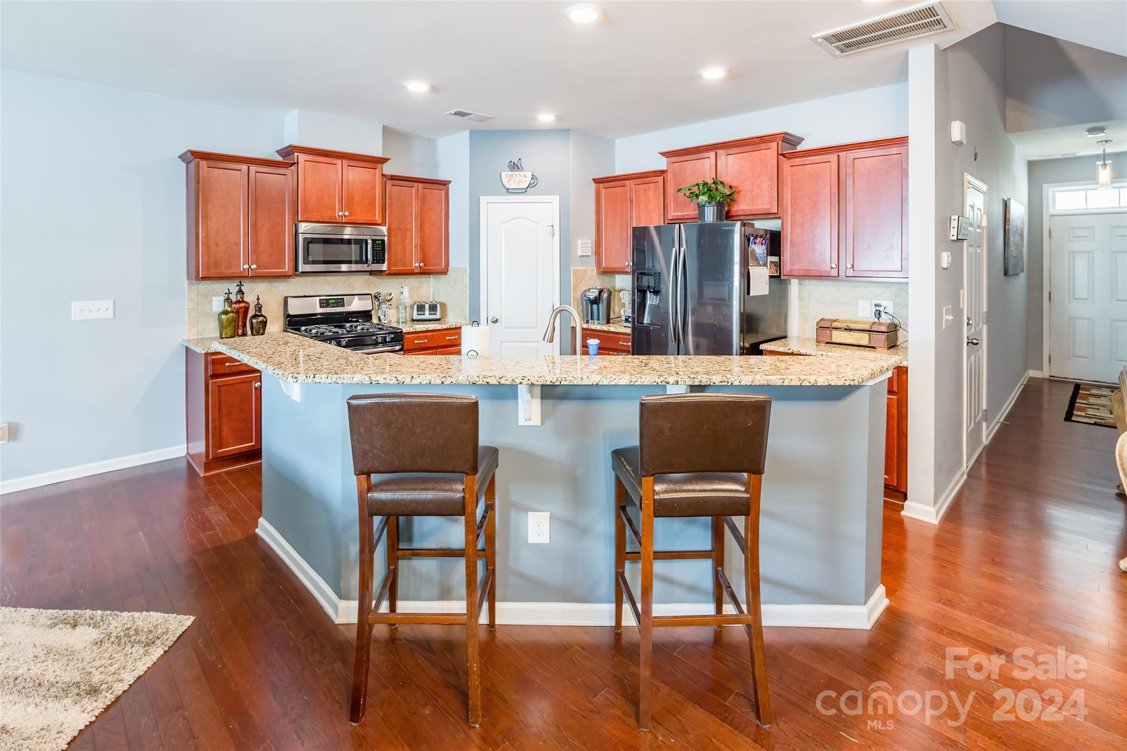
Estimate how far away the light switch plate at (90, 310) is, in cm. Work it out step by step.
Edges: (71, 311), (114, 309)
True size ≈ 30.4 cm
Size in the image = sqrt((114 - 71)^2 + (311 - 309)^2) = 43 px
Focal length ≈ 500 px
Distance from the camera = focal length * true size / size in the image = 500 * 30.4 / 43 = 353.5 cm
